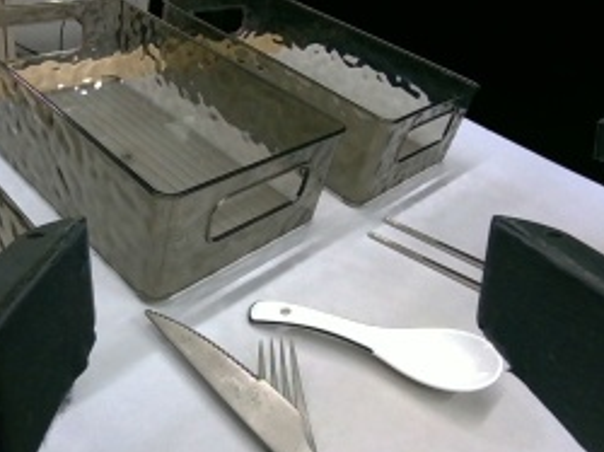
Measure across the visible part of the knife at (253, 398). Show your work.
Physical size: about 1.9 cm
Edges: (237, 413), (267, 385)
Size in pixels = sqrt((267 - 237)^2 + (413 - 385)^2) = 41 px
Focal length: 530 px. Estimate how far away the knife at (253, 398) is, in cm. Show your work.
Distance from the camera = focal length * physical size / size in pixels = 530 * 1.9 / 41 = 24.6 cm
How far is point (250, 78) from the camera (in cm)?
38.6
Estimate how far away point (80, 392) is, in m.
0.241
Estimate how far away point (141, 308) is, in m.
0.287
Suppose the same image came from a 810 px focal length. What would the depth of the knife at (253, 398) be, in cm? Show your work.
Distance from the camera = focal length * physical size / size in pixels = 810 * 1.9 / 41 = 37.5 cm
